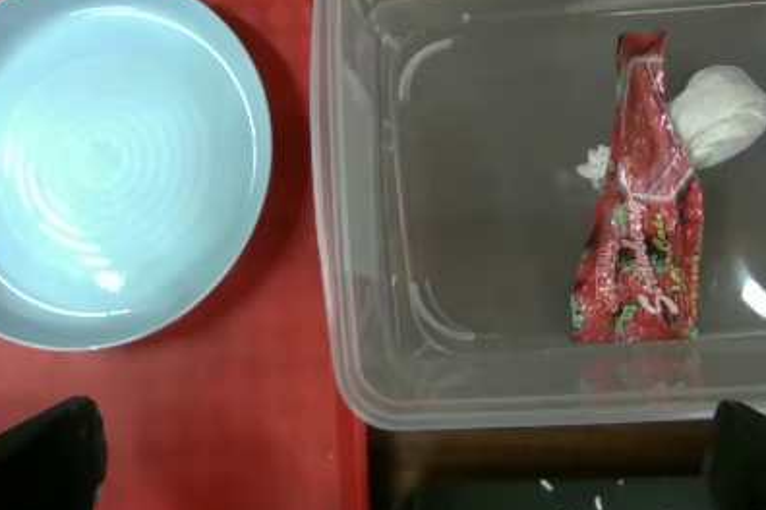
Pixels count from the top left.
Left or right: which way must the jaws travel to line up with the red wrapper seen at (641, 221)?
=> Right.
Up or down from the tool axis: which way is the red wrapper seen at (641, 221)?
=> Down.
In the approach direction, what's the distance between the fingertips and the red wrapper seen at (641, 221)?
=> Approximately 6.6in.
